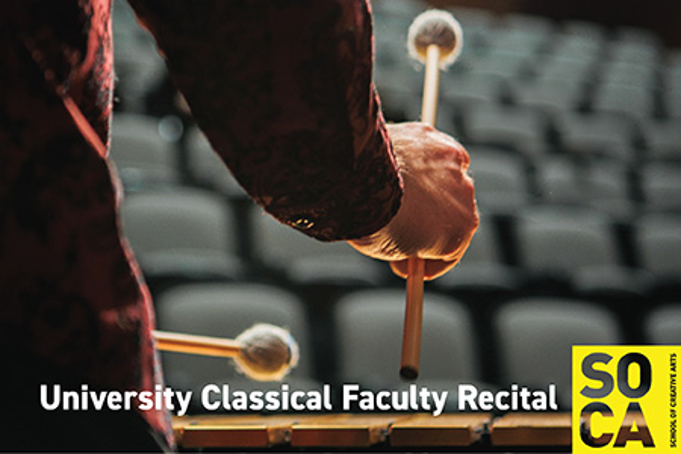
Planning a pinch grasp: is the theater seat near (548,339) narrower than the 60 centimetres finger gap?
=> Yes.
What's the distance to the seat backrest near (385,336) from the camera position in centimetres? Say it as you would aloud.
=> Four hundred thirty centimetres.
